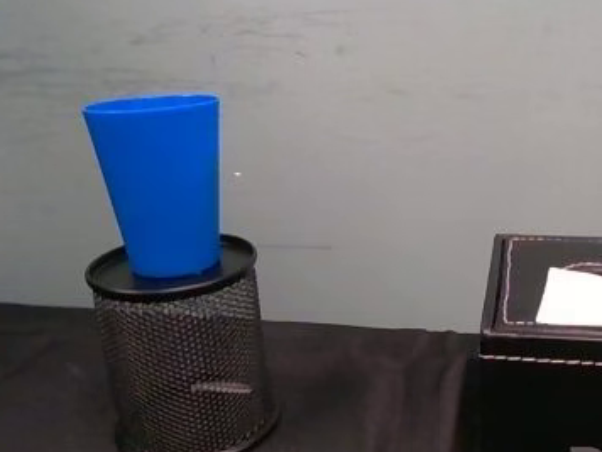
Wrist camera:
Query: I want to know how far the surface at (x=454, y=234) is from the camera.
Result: 74.8 cm
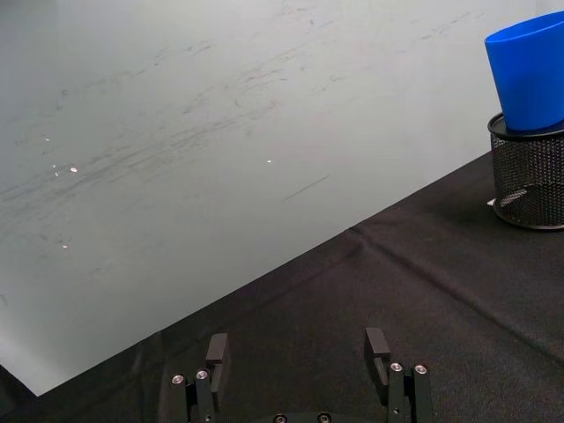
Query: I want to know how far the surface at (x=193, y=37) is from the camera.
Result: 59.1 cm
